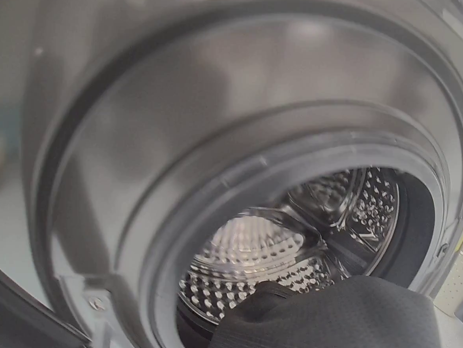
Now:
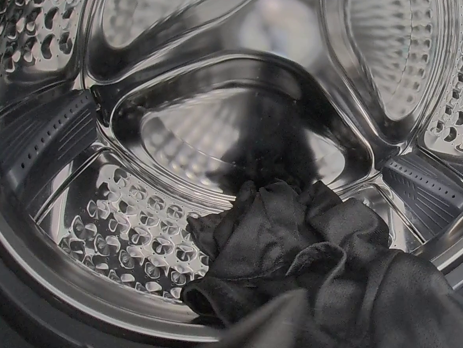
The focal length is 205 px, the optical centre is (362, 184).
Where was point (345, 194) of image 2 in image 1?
[305, 256]
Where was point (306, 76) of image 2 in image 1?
[279, 206]
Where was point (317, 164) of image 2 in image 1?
[287, 243]
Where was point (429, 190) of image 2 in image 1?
[348, 257]
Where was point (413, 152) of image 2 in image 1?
[343, 228]
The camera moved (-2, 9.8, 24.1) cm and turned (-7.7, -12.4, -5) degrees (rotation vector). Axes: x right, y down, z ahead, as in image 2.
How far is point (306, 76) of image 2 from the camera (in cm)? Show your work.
Same point in image 1: (279, 206)
Lens distortion: too large to triangulate
Estimated depth ≈ 21.1 cm
